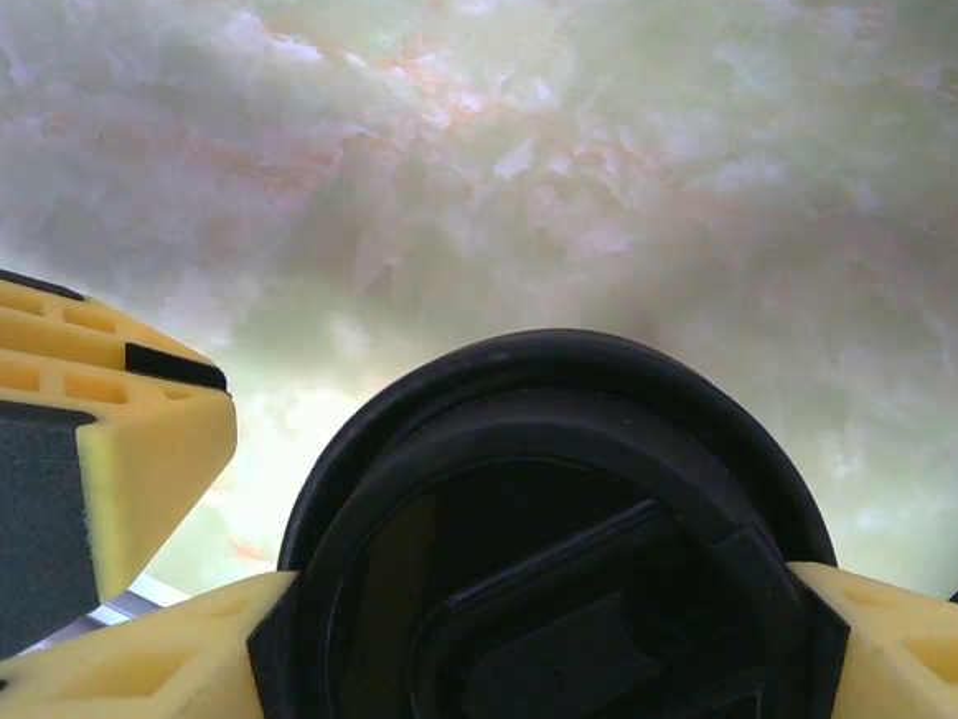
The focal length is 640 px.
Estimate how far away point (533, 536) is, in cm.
8.6
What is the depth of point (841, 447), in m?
0.20
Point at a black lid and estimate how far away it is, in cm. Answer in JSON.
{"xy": [540, 554], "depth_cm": 8.5}
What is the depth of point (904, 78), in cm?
19.1
